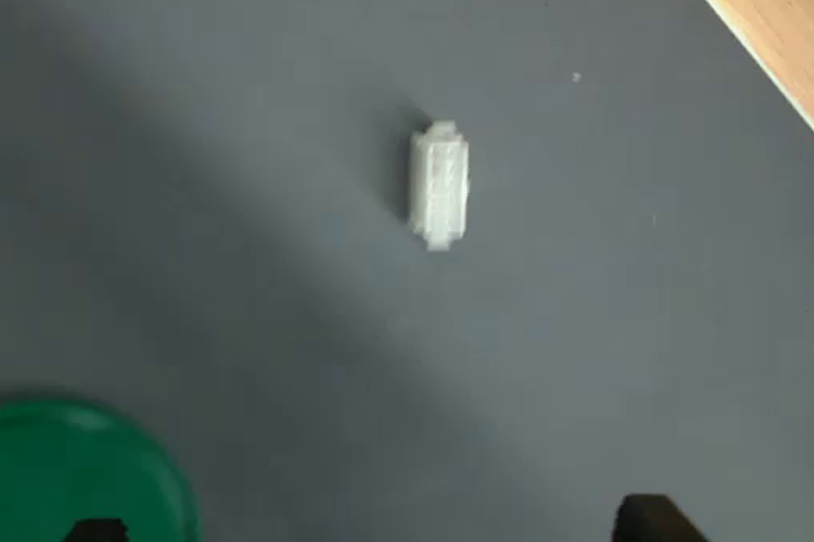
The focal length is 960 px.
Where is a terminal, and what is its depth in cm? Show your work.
Location: (440, 187)
Opposite edges: (438, 121), (438, 251)
Size in the image = 251 - 121 = 130 px
Actual size ~ 3.3 cm
Distance = focal length * actual size / size in the image = 960 * 3.3 / 130 = 24.4 cm
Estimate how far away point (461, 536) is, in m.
0.281
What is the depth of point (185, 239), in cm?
25.9
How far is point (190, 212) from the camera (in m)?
0.257
